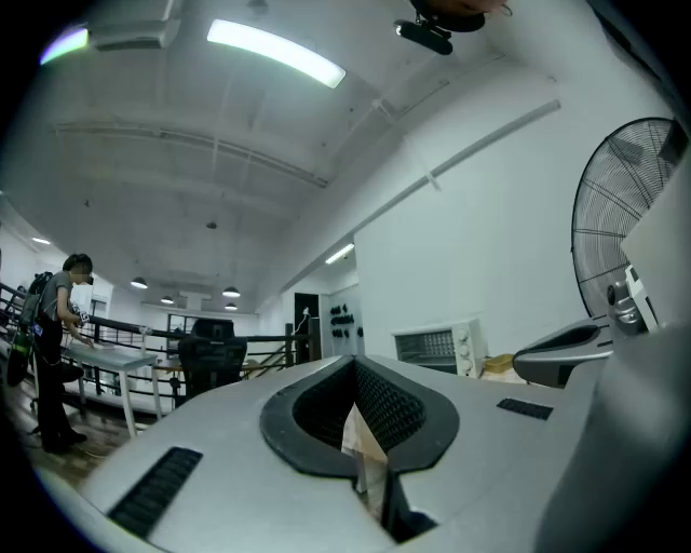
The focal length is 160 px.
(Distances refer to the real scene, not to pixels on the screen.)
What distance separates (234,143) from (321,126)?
118.1 cm

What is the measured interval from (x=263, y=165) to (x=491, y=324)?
3092 millimetres

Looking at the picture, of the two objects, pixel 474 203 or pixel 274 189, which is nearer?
pixel 474 203

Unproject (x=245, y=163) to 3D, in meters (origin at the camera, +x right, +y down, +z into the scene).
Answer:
(-1.611, -1.720, 1.990)

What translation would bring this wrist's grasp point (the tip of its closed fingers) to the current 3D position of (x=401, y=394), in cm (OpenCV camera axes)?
(1.6, 0.3, -4.5)

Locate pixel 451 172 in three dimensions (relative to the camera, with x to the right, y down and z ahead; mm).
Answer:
(779, -784, 1011)

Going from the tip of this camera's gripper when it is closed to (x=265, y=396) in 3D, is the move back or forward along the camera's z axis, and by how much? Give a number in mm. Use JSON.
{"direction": "back", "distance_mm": 52}

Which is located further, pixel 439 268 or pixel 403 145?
pixel 403 145

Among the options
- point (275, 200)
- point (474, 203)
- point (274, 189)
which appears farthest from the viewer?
point (275, 200)

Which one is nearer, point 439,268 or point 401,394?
point 401,394

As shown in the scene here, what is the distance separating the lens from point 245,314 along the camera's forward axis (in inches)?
203.44

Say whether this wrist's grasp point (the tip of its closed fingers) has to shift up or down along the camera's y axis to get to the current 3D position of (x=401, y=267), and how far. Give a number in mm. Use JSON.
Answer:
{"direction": "up", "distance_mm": 113}

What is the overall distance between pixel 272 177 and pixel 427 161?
239.6 centimetres

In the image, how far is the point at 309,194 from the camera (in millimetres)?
2886

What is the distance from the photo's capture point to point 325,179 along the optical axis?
7.990ft

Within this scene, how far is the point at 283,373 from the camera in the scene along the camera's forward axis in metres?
0.082

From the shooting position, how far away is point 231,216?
9.479 ft

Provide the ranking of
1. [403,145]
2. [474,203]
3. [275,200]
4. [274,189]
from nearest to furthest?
[474,203]
[403,145]
[274,189]
[275,200]

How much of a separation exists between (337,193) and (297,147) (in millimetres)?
877

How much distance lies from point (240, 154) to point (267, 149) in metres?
0.410

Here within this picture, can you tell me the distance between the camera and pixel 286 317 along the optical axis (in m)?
4.203

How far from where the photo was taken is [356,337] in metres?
4.012

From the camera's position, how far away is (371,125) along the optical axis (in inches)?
62.42

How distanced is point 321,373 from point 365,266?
1.567 metres

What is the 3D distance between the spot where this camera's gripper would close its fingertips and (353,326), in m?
4.246

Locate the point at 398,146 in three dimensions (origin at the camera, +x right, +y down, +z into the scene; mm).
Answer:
(505, -1323, 1394)

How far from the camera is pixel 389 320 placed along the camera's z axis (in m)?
1.318
